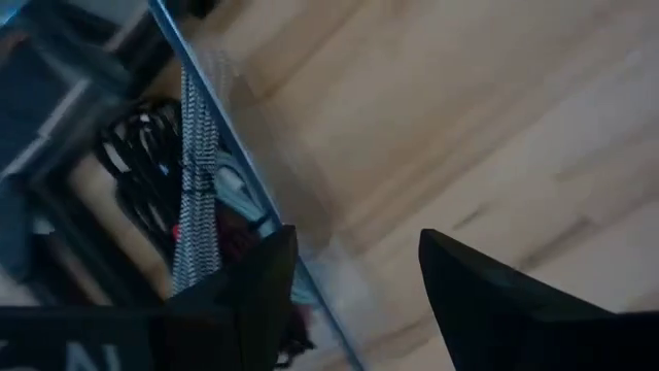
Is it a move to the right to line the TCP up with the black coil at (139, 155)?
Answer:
Nope
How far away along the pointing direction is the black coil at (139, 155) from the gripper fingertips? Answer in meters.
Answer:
0.105 meters
